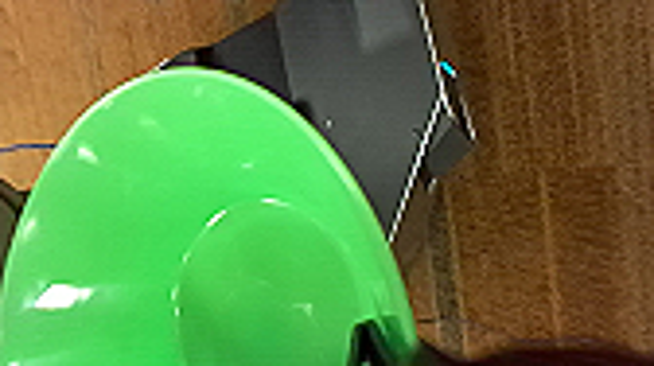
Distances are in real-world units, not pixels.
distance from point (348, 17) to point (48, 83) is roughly 138 centimetres
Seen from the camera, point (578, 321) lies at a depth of 68 centimetres.
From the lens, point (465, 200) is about 74 centimetres away.
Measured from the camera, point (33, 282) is 17 centimetres away.
